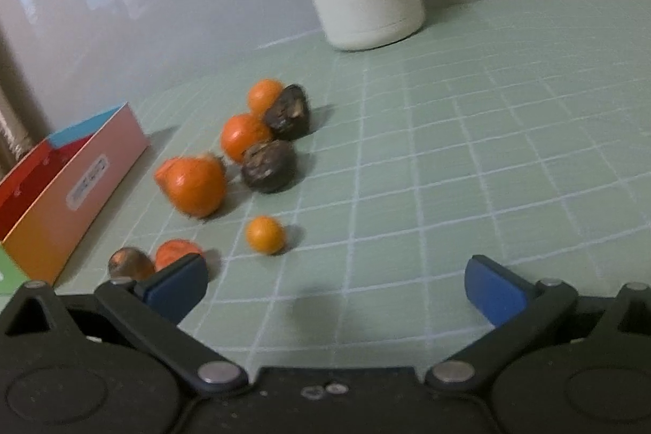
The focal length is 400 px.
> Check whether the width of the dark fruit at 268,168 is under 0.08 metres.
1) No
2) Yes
2) Yes
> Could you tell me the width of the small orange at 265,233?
0.022 metres.
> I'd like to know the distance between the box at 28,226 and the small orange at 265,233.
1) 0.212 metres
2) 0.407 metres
1) 0.212 metres
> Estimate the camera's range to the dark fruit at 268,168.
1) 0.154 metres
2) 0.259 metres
2) 0.259 metres
